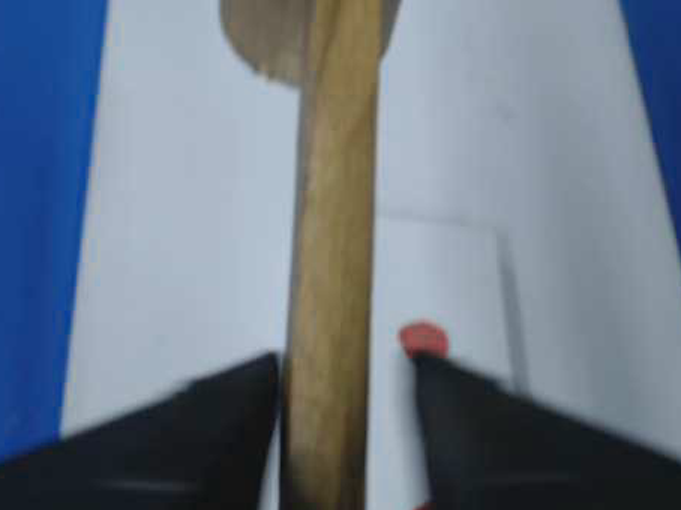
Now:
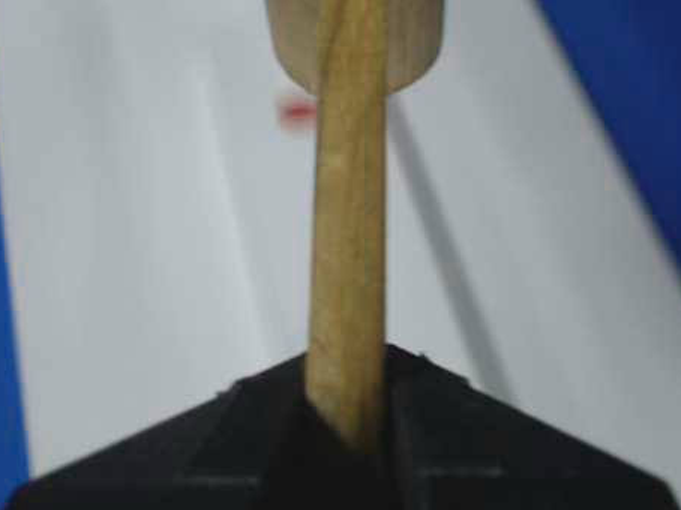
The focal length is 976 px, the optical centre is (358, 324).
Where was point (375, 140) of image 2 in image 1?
moved
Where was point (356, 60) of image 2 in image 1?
moved
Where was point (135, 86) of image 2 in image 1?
[241, 259]
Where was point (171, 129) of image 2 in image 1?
[268, 323]
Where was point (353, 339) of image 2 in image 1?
moved
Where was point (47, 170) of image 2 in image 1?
[123, 332]
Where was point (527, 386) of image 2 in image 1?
out of view
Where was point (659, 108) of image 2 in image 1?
out of view
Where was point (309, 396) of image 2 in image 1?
on the gripper
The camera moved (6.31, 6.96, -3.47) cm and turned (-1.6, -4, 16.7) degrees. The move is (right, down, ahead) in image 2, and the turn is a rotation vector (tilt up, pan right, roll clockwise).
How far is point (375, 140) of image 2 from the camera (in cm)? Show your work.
Match in image 1: it moved, so can't triangulate
Depth by eye ≈ 13.6 cm
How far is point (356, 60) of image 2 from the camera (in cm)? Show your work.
Match in image 1: it moved, so can't triangulate
Depth by eye ≈ 13.8 cm
